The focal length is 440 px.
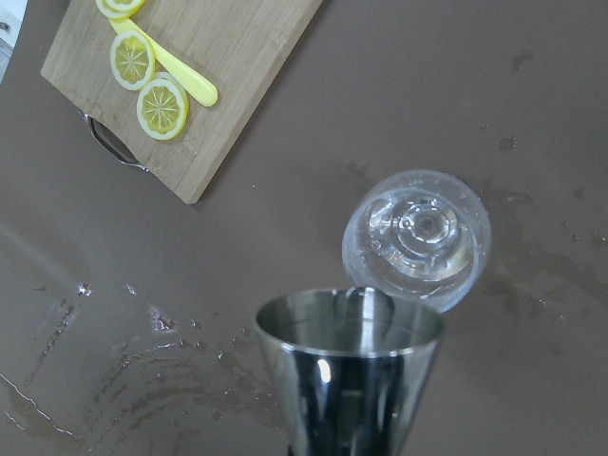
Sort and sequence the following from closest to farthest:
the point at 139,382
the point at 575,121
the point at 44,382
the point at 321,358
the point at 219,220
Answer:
the point at 321,358 < the point at 575,121 < the point at 219,220 < the point at 139,382 < the point at 44,382

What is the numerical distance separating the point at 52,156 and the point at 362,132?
0.381 metres

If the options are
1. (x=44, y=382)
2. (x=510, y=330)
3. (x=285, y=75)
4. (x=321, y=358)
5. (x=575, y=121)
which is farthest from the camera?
(x=44, y=382)

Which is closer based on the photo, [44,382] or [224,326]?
[224,326]

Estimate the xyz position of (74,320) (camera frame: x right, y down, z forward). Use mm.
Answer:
(-294, 115, 564)

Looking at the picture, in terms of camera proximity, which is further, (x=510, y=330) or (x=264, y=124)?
(x=264, y=124)

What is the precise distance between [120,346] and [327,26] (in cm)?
43.5

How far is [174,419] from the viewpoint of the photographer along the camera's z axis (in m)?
0.531

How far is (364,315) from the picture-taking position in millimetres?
242

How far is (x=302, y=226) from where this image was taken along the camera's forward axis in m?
0.434

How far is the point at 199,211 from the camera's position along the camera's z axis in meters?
0.472

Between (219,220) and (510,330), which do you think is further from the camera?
(219,220)

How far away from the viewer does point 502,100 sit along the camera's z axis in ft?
1.167

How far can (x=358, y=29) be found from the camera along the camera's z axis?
38.6cm

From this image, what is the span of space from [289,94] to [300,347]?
287 millimetres

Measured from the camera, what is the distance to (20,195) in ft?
1.844

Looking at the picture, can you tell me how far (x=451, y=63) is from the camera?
1.195 ft

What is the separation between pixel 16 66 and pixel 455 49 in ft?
1.650

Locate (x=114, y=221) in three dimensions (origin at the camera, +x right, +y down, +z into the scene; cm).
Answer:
(-22.2, -1.0, 51.5)

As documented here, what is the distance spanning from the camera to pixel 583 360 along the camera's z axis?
364 mm

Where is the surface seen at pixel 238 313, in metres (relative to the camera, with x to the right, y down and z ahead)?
(-0.071, 0.090, 0.476)

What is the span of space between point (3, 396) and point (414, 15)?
730 millimetres

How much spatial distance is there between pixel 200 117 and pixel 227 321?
21.7cm
